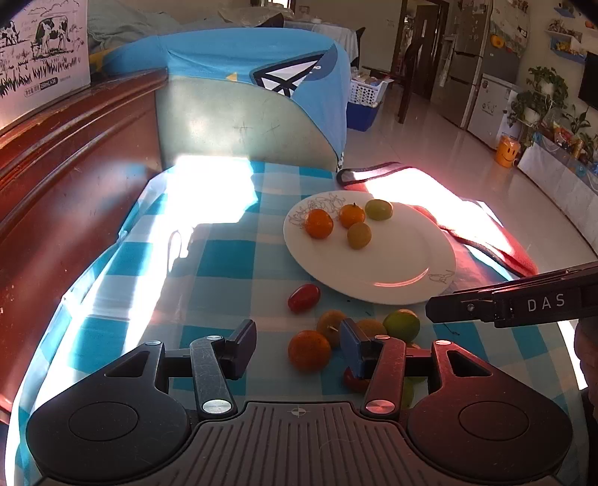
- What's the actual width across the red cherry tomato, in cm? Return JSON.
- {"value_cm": 2.1}
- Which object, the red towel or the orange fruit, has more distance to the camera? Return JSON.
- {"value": "red towel"}
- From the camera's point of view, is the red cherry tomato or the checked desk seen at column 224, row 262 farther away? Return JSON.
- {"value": "checked desk"}
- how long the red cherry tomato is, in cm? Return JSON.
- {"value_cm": 3.2}
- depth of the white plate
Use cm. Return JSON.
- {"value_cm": 29.2}
